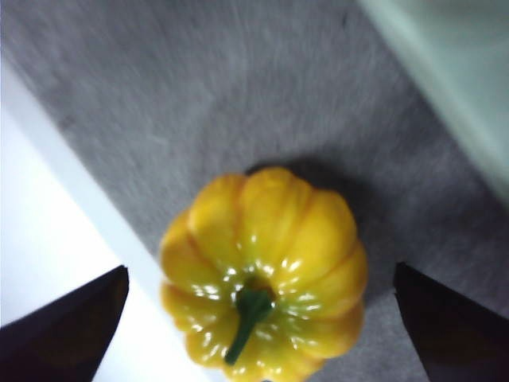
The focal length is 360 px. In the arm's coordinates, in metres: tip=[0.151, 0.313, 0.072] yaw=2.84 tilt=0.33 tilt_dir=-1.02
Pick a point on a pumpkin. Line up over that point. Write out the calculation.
Pumpkin: pixel (267, 274)
Going straight down, the gripper lands at: (263, 276)
Error right in the picture ~ 0.003 m
Error up in the picture ~ 0.003 m
Picture right, in the arm's axes = (cos(yaw), sin(yaw)) = (cos(2.84), sin(2.84)) = (-0.955, 0.297)
Picture up, in the arm's axes = (-sin(yaw), cos(yaw)) = (-0.297, -0.955)
Move = error right * picture right + error up * picture up = 0.003 * (-0.955, 0.297) + 0.003 * (-0.297, -0.955) = (-0.004, -0.002) m
New position = tip + move = (0.151, 0.313) + (-0.004, -0.002) = (0.147, 0.311) m
Distance to move = sqrt((-0.004)**2 + (-0.002)**2) = 0.004 m
Lined up already (within 0.02 m)? 0.004 < 0.02, so yes
